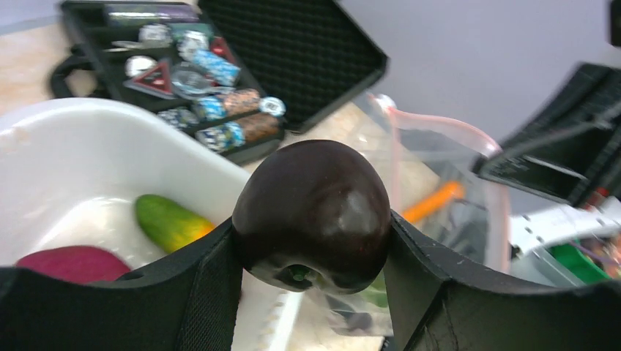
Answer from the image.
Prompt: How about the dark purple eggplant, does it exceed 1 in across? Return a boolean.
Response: true

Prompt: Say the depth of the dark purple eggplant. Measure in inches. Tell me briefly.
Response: Its depth is about 4.1 in.

